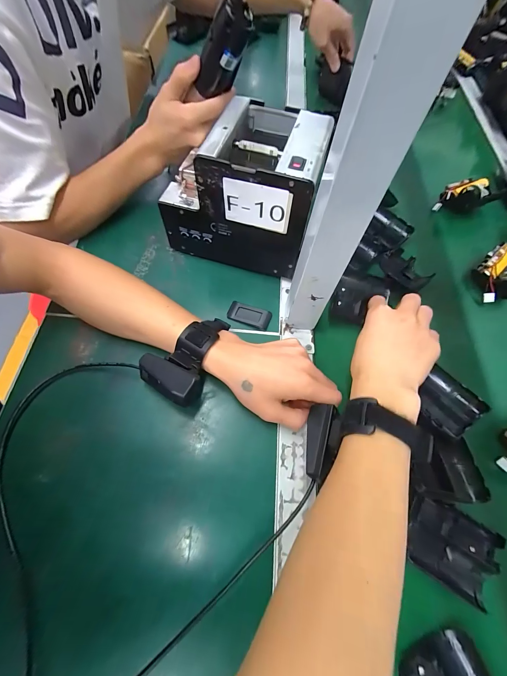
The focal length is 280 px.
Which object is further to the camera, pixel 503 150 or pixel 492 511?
pixel 503 150

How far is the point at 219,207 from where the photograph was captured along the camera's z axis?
32.5 cm

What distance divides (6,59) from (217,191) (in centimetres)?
22.8

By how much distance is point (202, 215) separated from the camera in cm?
34.3

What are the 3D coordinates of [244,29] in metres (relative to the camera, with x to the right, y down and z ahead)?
(-0.009, -0.332, 0.315)

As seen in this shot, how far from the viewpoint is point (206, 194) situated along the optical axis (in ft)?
1.039

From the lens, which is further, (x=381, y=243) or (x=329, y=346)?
(x=381, y=243)

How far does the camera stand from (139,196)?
453mm

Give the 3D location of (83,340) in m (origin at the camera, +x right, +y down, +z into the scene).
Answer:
(-0.209, 0.005, 0.345)

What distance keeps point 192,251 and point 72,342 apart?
19.4 cm

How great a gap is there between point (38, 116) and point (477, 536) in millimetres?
642

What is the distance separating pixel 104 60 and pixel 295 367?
0.542 meters

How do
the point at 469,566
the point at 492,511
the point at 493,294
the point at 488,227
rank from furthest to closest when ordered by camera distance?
the point at 488,227 → the point at 493,294 → the point at 492,511 → the point at 469,566

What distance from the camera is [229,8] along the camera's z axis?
0.299m

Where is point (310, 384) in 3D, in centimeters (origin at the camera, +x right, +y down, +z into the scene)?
(5.7, 4.7, 27.4)

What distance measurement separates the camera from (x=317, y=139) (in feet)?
0.996

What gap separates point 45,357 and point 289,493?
0.315 meters

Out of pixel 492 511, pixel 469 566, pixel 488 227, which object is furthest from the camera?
pixel 488 227

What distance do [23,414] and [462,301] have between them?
58.4cm

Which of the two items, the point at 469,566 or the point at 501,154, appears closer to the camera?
the point at 469,566

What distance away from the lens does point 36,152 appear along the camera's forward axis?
12.86 inches

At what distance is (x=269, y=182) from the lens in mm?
283

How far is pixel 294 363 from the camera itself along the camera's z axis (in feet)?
0.937
